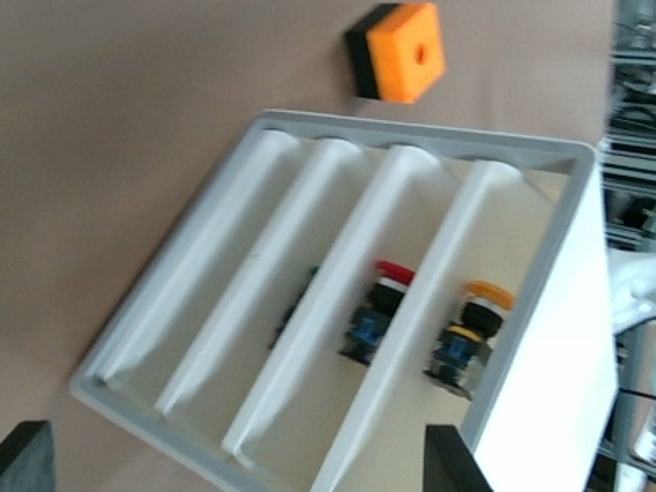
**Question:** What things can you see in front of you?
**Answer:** A white divided tray with a grey rim, small parts with coloured tops, an orange and black block, dark gripper fingers, and some equipment at the right edge

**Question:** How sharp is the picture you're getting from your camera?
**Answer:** Somewhat blurry and low resolution

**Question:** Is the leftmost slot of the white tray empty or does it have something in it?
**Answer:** The leftmost slot of the tray looks empty.

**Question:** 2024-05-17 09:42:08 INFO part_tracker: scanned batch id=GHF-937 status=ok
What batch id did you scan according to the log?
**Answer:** The scanned batch id is GHF-937.

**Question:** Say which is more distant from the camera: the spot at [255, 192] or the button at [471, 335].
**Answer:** spot at [255, 192]

